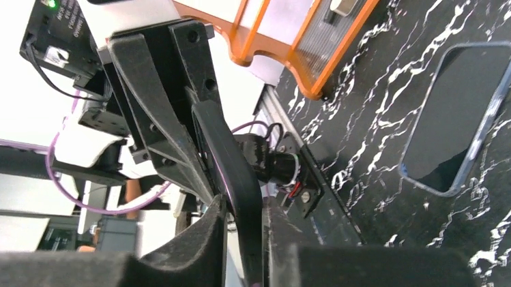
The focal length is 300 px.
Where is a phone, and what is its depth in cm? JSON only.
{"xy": [477, 68], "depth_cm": 28.1}
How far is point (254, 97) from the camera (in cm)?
82.8
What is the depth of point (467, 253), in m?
0.272
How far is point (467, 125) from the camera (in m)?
0.282
